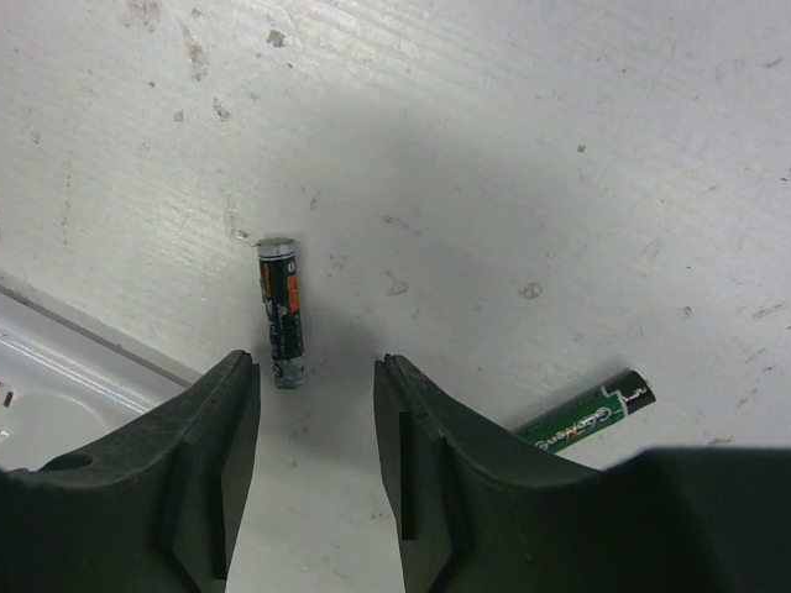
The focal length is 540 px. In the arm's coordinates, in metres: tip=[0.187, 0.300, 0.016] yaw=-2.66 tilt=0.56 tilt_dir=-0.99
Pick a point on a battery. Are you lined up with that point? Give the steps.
Battery: at (277, 250)
Going straight down, the gripper lands at: (317, 349)
Gap right in the image ≈ -0.009 m
Gap up in the image ≈ 0.032 m
Image right, in the arm's axes = (cos(yaw), sin(yaw)) = (cos(-2.66), sin(-2.66)) = (-0.886, -0.463)
Image up, in the arm's axes = (-sin(yaw), cos(yaw)) = (0.463, -0.886)
Move = gap right × image right + gap up × image up = -0.009 × (-0.886, -0.463) + 0.032 × (0.463, -0.886) = (0.023, -0.024) m
New position = tip + move = (0.187, 0.300) + (0.023, -0.024) = (0.210, 0.276) m
Length of the move = √(0.023² + (-0.024)²) = 0.033 m
Lined up (within 0.02 m)? 0.033 ≥ 0.02, so no
